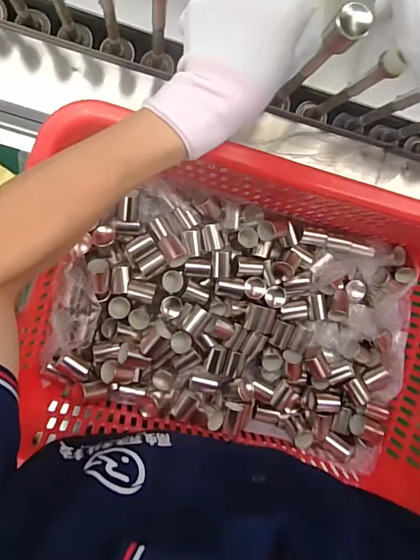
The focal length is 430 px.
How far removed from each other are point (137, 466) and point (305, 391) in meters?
0.376

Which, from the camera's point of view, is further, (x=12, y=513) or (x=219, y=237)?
(x=219, y=237)

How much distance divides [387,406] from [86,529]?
47.9cm

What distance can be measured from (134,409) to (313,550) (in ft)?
1.152

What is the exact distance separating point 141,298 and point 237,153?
0.215 metres

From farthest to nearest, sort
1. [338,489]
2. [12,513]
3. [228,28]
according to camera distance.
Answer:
[338,489]
[228,28]
[12,513]

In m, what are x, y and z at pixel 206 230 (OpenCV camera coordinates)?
(-0.006, -0.065, 0.543)

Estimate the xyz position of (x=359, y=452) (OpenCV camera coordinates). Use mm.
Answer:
(192, 218, 590)

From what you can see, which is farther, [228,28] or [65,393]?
[65,393]

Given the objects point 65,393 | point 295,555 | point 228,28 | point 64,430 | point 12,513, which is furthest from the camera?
point 65,393

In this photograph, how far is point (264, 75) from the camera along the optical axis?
0.943 feet

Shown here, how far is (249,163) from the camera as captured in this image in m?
0.431

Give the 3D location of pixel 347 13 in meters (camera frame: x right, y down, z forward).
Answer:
(0.100, -0.196, 0.304)

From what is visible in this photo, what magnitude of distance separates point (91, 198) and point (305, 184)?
8.92 inches

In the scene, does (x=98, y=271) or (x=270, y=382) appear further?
(x=270, y=382)

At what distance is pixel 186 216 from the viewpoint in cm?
53.4

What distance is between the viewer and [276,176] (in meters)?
0.431

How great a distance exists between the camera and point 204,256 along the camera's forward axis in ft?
1.809

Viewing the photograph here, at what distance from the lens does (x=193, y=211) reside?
0.535 m

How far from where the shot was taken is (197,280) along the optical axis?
57.1 cm

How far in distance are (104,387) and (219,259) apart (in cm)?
20.9

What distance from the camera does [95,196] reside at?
0.294 metres

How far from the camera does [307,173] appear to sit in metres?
0.428
